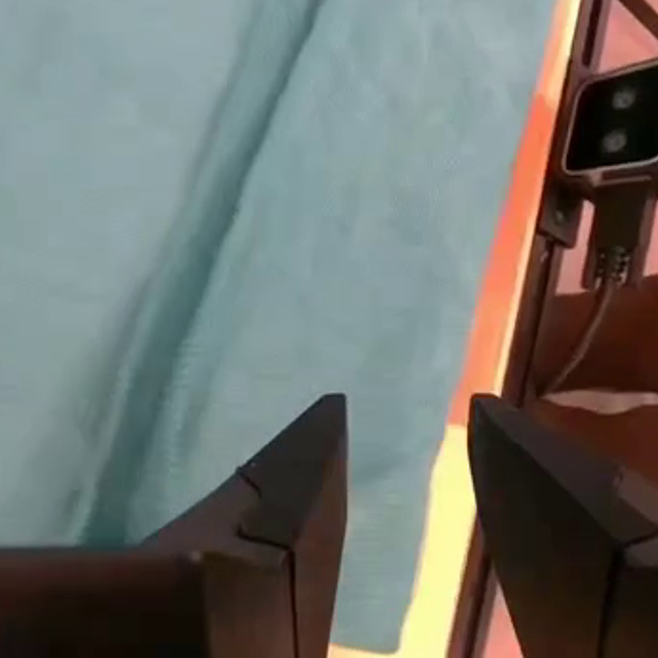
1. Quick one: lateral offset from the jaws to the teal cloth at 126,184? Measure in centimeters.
Left by 7.1 cm.
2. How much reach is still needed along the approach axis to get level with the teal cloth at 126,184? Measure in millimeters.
~68 mm.
